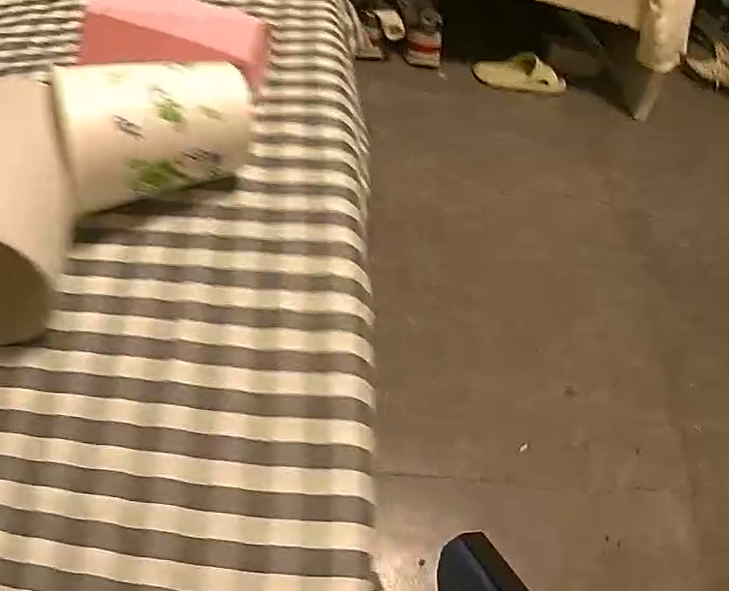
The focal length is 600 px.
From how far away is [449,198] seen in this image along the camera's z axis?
107.4 cm

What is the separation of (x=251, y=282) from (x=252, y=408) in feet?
0.19

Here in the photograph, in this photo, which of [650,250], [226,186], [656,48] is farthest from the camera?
[656,48]

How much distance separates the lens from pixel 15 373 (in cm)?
19.7

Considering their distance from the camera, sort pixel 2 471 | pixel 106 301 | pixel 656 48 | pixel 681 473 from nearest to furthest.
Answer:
pixel 2 471 → pixel 106 301 → pixel 681 473 → pixel 656 48

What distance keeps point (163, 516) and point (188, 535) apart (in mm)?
11

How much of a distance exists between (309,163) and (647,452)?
2.517 feet

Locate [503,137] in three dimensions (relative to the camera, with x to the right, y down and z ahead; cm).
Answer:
(30.9, -33.5, 123.0)

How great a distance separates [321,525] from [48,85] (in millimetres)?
205

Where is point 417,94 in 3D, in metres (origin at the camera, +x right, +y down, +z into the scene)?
(0.135, -0.444, 1.278)

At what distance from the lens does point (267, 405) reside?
208 millimetres

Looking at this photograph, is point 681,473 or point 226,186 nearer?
point 226,186

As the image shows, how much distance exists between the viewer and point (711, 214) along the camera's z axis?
4.095ft

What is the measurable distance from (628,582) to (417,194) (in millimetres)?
719

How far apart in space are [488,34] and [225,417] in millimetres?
1533

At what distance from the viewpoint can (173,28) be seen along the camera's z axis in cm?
27.2

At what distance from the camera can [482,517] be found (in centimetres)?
72.2

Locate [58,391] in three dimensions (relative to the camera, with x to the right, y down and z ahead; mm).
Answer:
(-111, 34, 196)

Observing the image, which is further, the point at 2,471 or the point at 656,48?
the point at 656,48

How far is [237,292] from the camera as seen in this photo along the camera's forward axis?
237 mm

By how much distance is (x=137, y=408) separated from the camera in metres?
0.20

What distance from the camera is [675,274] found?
108.1 centimetres

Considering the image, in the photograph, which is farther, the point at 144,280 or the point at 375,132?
the point at 375,132
